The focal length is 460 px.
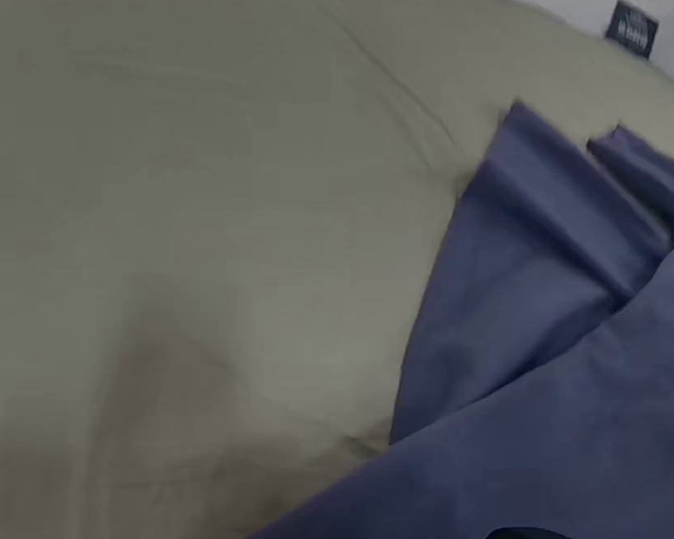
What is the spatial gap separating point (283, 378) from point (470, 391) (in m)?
0.073

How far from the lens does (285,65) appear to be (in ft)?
1.086

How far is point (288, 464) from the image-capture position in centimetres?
14.2

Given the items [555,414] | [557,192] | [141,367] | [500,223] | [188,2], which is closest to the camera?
[141,367]

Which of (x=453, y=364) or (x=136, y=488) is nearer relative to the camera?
(x=136, y=488)

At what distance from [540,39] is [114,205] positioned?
2.286 feet

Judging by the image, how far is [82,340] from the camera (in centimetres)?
15.0

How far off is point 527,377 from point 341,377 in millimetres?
78

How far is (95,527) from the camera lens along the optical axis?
110mm

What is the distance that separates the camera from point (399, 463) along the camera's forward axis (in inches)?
5.35

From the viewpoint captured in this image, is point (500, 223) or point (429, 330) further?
point (500, 223)

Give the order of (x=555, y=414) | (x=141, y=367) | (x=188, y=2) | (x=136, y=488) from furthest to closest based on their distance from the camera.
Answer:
(x=188, y=2) > (x=555, y=414) > (x=141, y=367) > (x=136, y=488)

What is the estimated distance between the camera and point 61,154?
214 mm

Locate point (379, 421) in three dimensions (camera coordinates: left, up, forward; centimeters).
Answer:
(-1.6, -5.4, 16.0)

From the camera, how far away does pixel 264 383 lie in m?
0.158

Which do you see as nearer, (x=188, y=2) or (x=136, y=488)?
(x=136, y=488)

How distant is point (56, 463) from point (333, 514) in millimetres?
89

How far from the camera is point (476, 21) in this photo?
59.3 cm

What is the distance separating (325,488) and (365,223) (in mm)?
128

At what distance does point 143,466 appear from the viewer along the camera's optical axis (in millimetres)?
127

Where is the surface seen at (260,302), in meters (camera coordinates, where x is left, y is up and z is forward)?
(0.030, -0.013, 0.181)

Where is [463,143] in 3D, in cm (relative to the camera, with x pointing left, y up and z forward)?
(-8.8, 8.5, 30.7)
